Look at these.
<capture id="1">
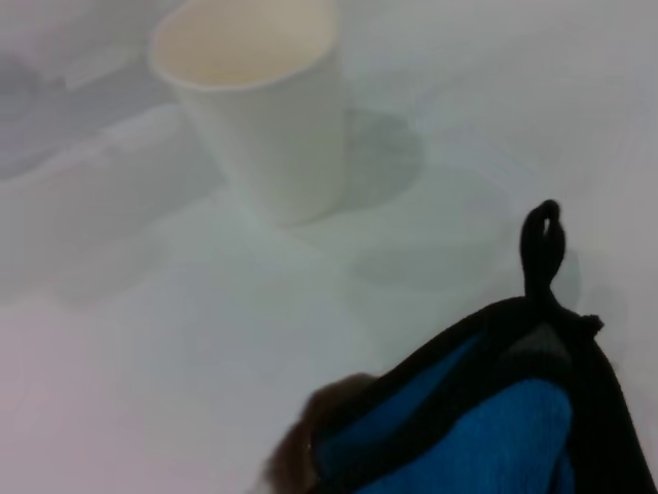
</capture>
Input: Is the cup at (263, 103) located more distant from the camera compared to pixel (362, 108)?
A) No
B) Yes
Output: A
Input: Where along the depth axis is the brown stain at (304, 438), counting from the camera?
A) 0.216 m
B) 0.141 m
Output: A
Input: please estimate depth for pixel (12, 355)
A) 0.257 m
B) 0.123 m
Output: A
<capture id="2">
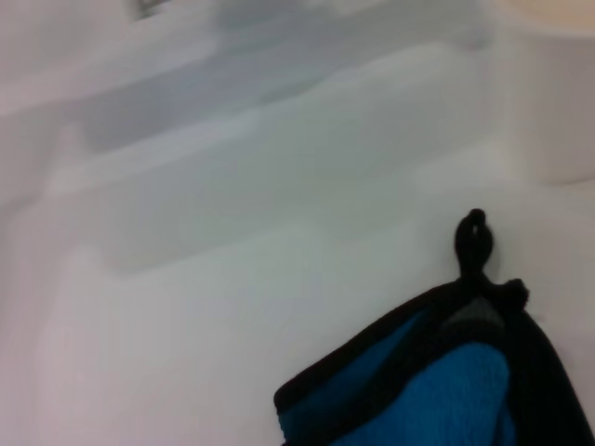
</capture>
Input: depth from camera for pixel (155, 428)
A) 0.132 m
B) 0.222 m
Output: B
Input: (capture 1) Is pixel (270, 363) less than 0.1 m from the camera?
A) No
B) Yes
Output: A
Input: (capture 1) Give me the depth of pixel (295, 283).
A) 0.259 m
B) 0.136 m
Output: A
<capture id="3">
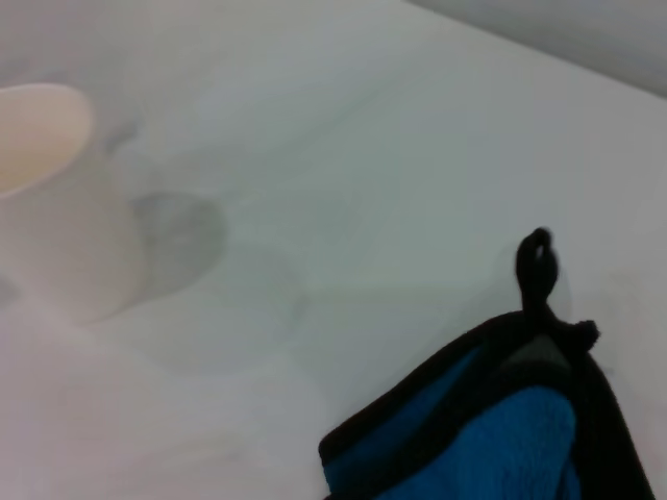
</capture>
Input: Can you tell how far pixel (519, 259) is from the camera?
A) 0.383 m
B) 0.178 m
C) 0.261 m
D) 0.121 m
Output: C
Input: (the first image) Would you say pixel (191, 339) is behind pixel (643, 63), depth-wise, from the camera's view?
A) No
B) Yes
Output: A
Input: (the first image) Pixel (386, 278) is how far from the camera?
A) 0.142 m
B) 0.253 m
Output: B
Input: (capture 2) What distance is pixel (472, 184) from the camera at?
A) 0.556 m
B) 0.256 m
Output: B
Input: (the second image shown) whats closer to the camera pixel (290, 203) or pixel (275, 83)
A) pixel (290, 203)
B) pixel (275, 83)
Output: A
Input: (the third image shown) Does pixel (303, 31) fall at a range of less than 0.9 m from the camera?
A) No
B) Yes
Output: B
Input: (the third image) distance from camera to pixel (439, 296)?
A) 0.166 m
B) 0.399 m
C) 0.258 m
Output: C
